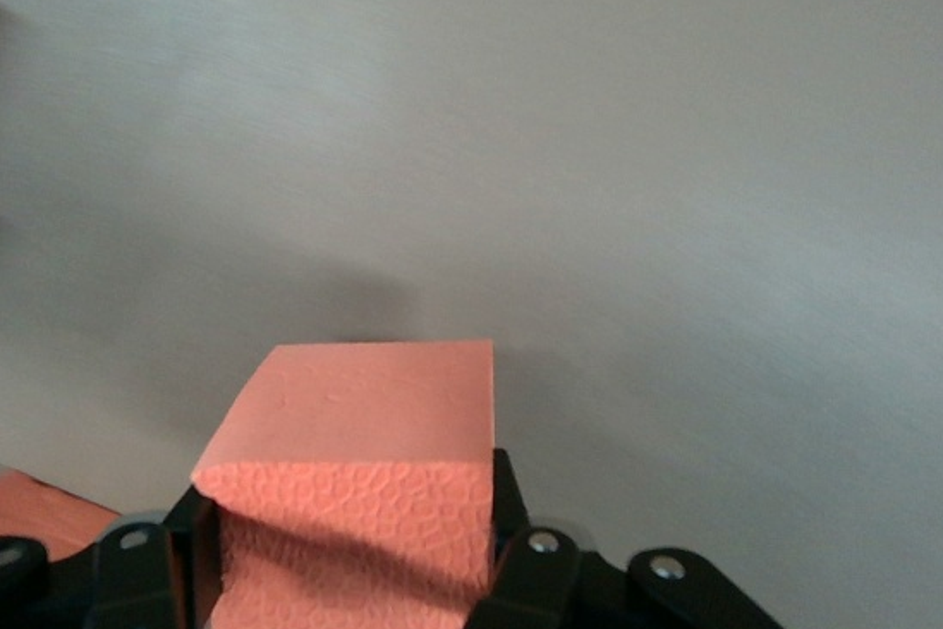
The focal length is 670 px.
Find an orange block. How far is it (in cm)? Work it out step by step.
Position in the image: (347, 466)
Edge pixels: (212, 497), (492, 497)
Size in pixels = 492 - 212 = 280 px
Actual size: about 5.5 cm
Depth = focal length * actual size / size in pixels = 670 * 5.5 / 280 = 13.2 cm
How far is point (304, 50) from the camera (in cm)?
21.9
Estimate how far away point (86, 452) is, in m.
0.241
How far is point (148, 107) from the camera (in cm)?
22.5
